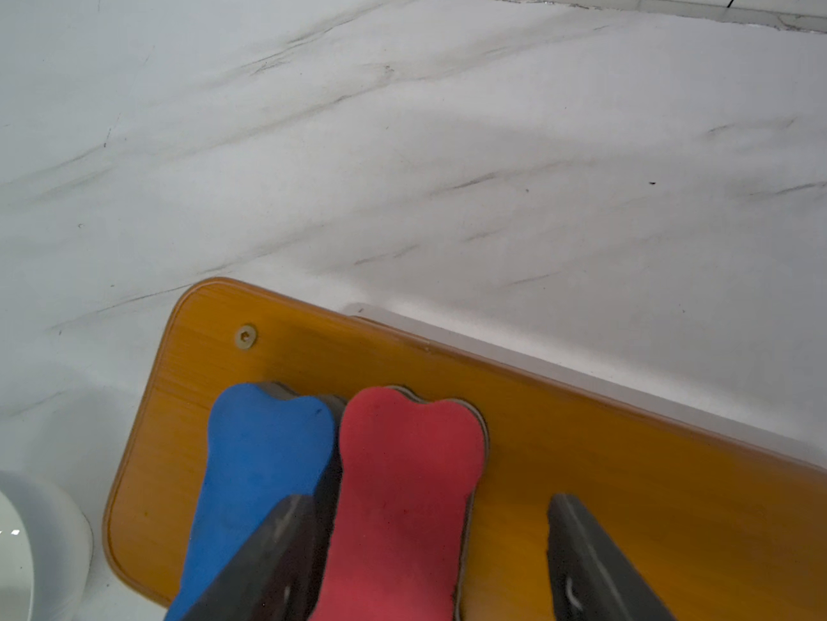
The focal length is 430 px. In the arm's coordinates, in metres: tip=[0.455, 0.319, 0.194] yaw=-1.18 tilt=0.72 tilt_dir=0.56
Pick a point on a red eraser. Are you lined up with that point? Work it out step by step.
Red eraser: at (370, 600)
Where the gripper would land if lowered vertically: (438, 505)
Error right in the picture ~ -0.017 m
Error up in the picture ~ -0.020 m
Picture right, in the arm's axes = (cos(yaw), sin(yaw)) = (cos(-1.18), sin(-1.18)) = (0.381, -0.925)
Picture up, in the arm's axes = (-sin(yaw), cos(yaw)) = (0.925, 0.381)
Move = error right * picture right + error up * picture up = -0.017 * (0.381, -0.925) + (-0.020) * (0.925, 0.381) = (-0.025, 0.008) m
Target = tip + move = (0.455, 0.319) + (-0.025, 0.008) = (0.430, 0.327) m
Length of the move = sqrt((-0.025)**2 + 0.008**2) = 0.026 m
Lined up (within 0.02 m)? 0.026 >= 0.02, so no
